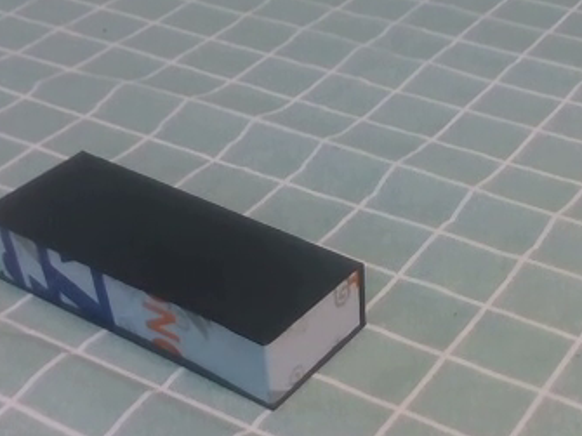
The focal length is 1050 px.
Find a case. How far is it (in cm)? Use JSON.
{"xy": [174, 273], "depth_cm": 47.2}
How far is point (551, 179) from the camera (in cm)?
60.3
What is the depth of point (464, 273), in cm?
53.9
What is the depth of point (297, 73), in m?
0.704
